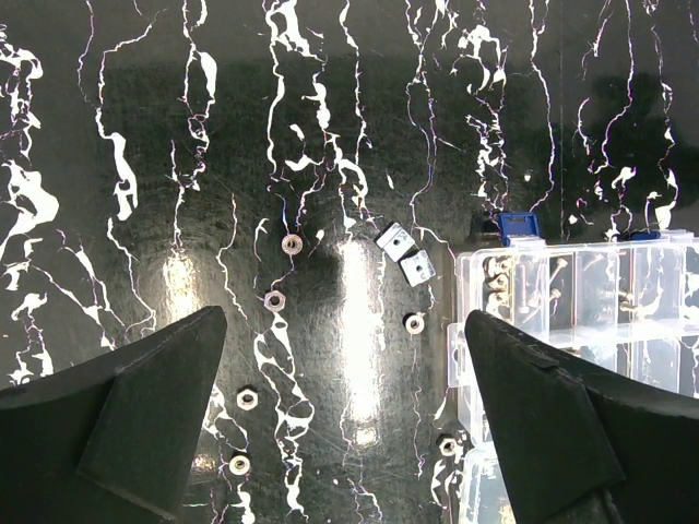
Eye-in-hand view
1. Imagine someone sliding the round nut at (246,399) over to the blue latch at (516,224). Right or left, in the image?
right
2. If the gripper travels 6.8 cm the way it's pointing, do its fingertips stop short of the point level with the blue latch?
yes
